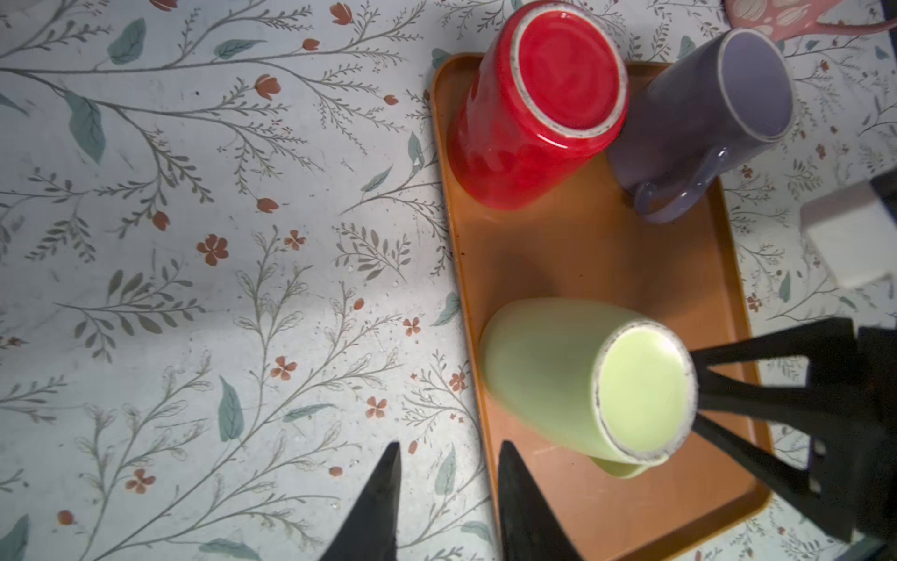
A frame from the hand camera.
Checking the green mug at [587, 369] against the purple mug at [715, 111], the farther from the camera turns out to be the purple mug.
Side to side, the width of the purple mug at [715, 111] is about 82 millimeters.
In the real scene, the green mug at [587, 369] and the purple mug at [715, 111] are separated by 184 millimeters, point to point.
